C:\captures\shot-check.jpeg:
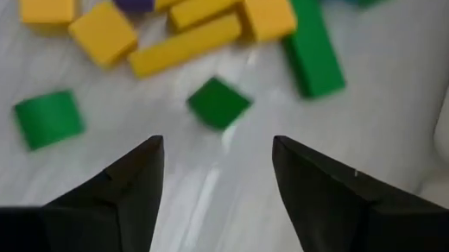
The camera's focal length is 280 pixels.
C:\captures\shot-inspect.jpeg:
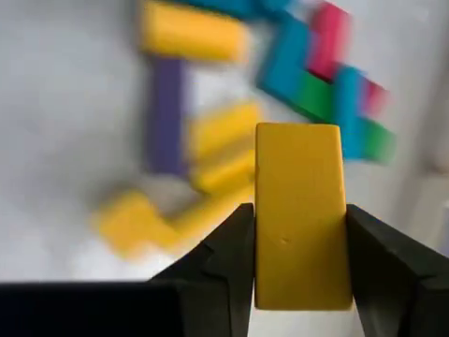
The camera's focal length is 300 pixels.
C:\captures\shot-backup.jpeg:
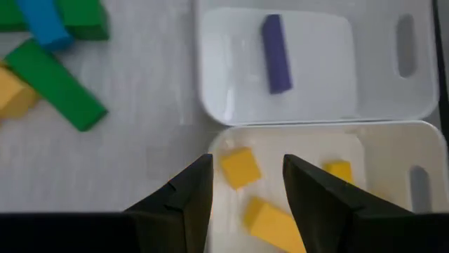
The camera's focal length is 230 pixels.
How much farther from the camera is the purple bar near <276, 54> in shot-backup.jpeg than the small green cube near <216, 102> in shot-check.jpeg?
1.8 inches
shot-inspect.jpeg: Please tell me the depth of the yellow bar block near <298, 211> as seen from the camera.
3.7 inches
